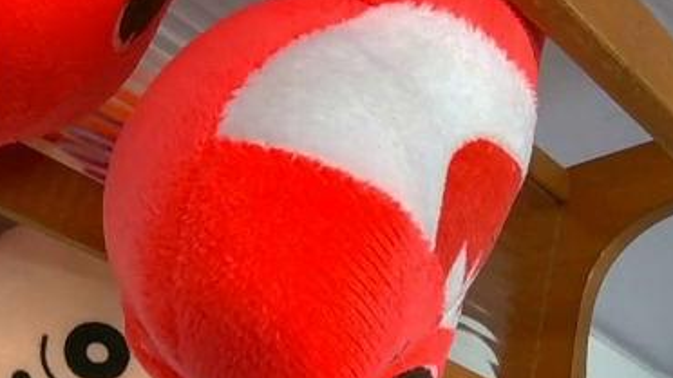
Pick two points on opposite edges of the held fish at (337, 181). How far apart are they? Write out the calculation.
Real size ≈ 6.3 cm
Edges: (163, 71), (478, 270)
Apparent size = √((478 − 163)² + (270 − 71)²) = 373 px
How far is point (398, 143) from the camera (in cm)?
11.0
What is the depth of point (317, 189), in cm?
10.3
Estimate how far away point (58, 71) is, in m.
0.14
